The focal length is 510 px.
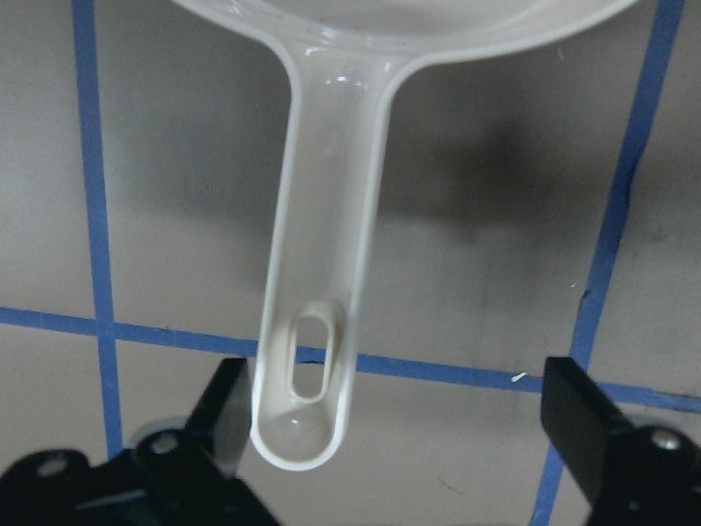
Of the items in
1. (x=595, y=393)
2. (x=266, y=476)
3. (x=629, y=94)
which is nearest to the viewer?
(x=595, y=393)

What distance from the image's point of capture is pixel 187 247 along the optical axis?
25.5cm

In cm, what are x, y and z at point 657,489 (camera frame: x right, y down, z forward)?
(5.6, 4.2, 9.3)

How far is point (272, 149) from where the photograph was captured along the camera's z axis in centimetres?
23.7

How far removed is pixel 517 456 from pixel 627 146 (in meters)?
0.16

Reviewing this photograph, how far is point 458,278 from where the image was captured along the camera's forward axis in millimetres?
244

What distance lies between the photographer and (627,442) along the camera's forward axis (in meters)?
0.10

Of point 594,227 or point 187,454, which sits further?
point 594,227

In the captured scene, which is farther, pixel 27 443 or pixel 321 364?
pixel 27 443

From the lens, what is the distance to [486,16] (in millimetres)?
210

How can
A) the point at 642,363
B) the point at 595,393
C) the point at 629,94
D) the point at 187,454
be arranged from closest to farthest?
the point at 187,454 → the point at 595,393 → the point at 629,94 → the point at 642,363

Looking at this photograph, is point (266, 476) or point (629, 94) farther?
point (266, 476)

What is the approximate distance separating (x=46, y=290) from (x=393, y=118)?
0.667 feet

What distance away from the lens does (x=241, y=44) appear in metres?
0.23

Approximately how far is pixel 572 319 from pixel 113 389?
24.8 cm

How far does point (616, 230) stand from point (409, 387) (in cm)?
12.4

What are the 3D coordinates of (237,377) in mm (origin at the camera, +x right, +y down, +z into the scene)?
(-31, 30, 131)

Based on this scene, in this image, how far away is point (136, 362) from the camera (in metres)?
0.28

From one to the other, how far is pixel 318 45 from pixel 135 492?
188mm

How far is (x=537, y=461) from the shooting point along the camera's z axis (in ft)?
0.87

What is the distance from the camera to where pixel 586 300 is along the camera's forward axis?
242 millimetres

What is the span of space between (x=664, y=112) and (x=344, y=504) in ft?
0.82

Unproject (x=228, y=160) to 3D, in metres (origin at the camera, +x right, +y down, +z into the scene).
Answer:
(-0.060, -0.048, 0.241)
